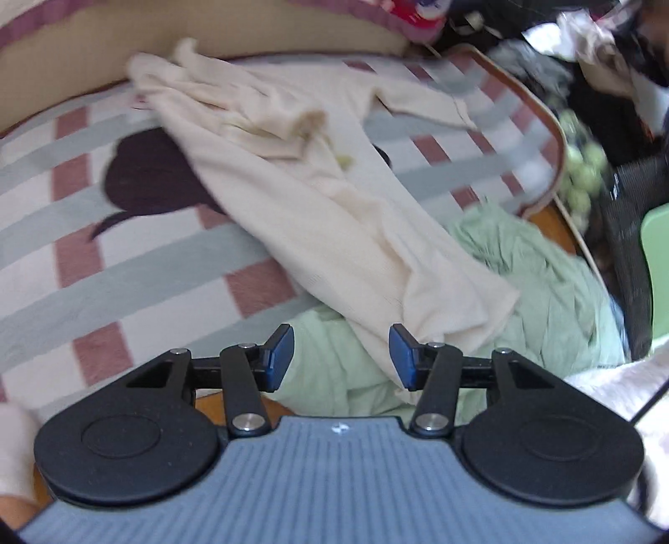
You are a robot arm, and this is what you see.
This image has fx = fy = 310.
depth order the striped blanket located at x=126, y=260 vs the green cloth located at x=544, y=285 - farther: The green cloth.
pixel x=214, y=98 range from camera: 44.1 centimeters.
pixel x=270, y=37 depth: 48.7 centimeters.
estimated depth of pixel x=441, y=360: 9.4 centimeters.
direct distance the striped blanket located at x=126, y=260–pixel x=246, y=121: 27.5 centimeters.
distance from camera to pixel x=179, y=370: 8.1 centimeters.
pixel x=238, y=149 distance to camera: 42.4 centimeters.
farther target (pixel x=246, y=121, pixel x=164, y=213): Pixel x=246, y=121.
